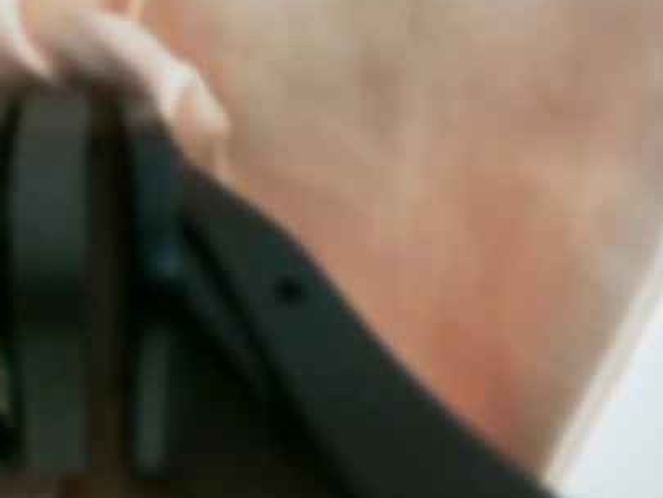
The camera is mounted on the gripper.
[request] Okay, the surface at column 490, row 64 versus the surface at column 282, row 274: which one's closer to the camera?
[reply] surface at column 282, row 274
[request] Okay, the surface at column 180, row 226 versus the surface at column 302, row 431: which one's closer to the camera?
[reply] surface at column 302, row 431
[request] Okay, the surface at column 288, row 307 versus the surface at column 529, row 63: which one's closer to the camera?
[reply] surface at column 288, row 307
[request] Depth of the surface at column 221, row 66 from the viewer (m)?
[reply] 0.113
[request] Estimate the true distance between the surface at column 221, row 66 and the surface at column 180, row 226. [m]
[reply] 0.029
[request] Q: distance between the surface at column 490, row 64 and the surface at column 302, row 431 (m)?
[reply] 0.064
[request] Kindly provide the distance between the surface at column 288, row 307 and the surface at column 529, row 63. [m]
[reply] 0.054
